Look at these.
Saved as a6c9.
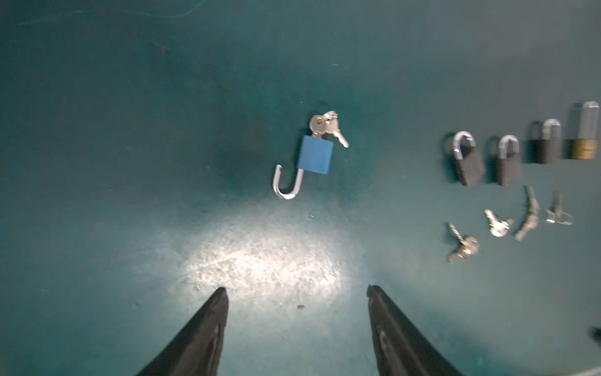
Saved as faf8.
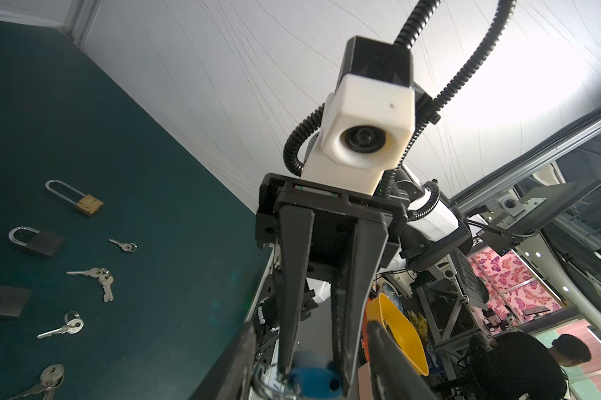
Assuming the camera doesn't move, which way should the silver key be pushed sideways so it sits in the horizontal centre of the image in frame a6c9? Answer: left
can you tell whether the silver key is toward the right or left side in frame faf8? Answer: left
